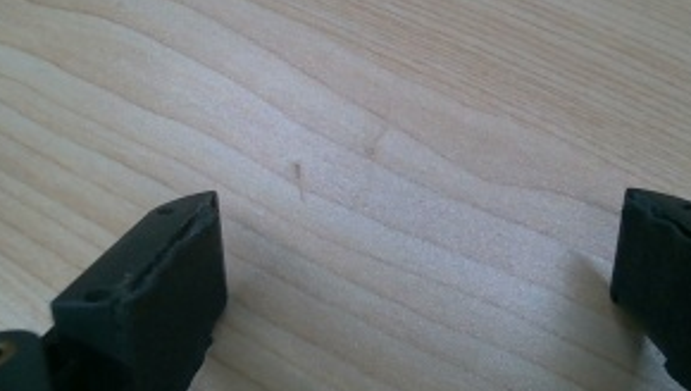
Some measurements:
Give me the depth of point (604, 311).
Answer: Depth: 9.9 cm.
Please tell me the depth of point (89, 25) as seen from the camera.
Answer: Around 14.2 cm.
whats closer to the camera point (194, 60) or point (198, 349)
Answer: Point (198, 349) is in front.
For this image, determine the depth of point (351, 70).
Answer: Its depth is about 13.0 cm.
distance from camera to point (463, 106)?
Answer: Roughly 12.4 cm from the viewpoint.
